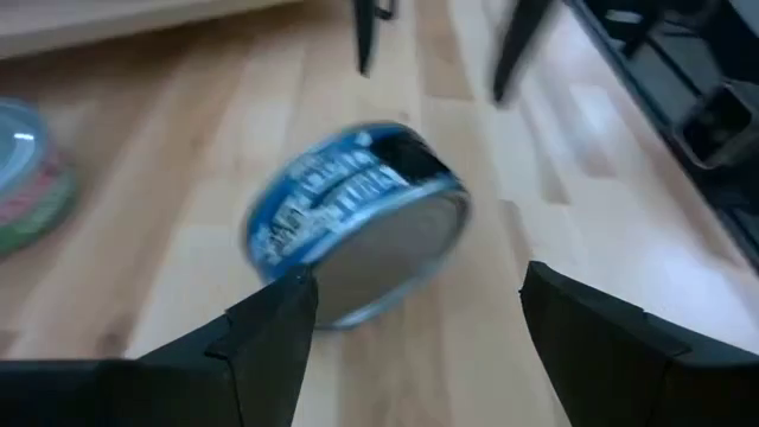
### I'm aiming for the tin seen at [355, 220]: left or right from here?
left

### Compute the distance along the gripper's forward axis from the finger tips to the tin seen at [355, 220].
0.8 cm

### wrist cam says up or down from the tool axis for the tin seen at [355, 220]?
up

